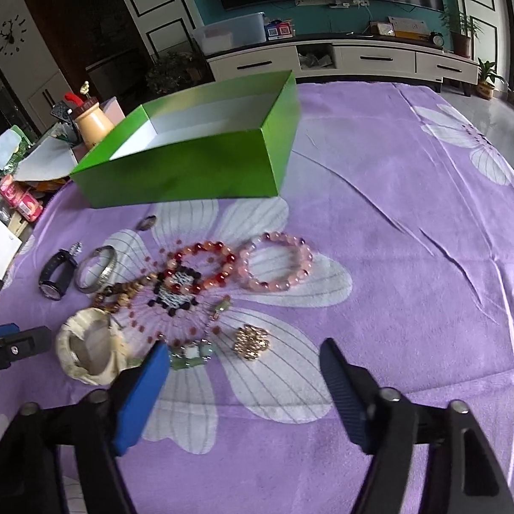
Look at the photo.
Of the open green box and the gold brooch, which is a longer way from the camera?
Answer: open green box
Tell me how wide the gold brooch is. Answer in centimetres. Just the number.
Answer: 2.5
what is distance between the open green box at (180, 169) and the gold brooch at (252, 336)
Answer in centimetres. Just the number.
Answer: 17.6
